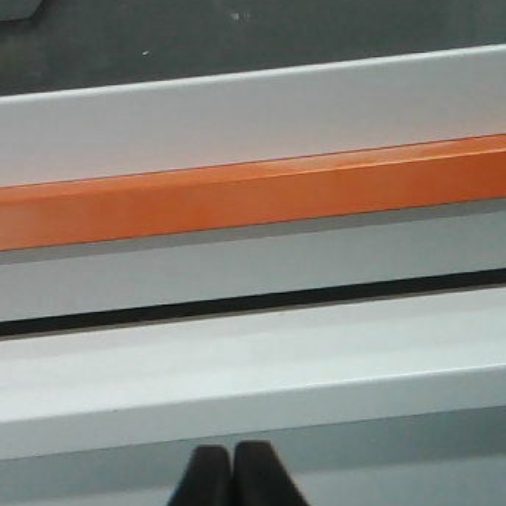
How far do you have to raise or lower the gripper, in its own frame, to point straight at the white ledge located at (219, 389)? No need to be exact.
Move the gripper 6cm down.
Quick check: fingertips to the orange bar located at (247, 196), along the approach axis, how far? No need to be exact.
The orange bar located at (247, 196) is 19cm ahead.
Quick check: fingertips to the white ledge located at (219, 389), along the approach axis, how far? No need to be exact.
The white ledge located at (219, 389) is 16cm ahead.
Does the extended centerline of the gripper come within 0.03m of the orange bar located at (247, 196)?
Yes
